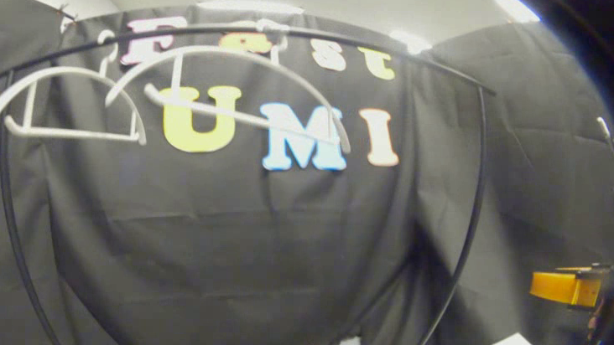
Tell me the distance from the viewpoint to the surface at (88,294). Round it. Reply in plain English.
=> About 0.72 meters from the camera.
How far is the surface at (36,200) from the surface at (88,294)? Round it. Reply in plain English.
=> Estimated: 0.52 meters.
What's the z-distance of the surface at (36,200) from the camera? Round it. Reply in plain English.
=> The camera is 0.62 meters from the surface at (36,200).
